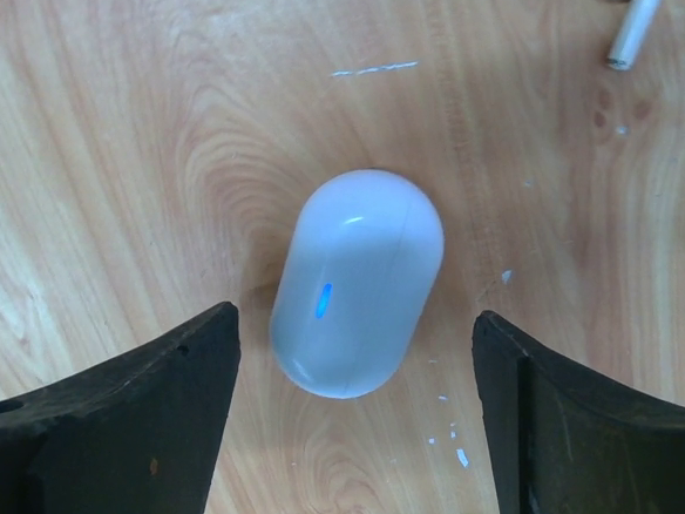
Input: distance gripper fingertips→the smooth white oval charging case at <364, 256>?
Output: about 3.0 cm
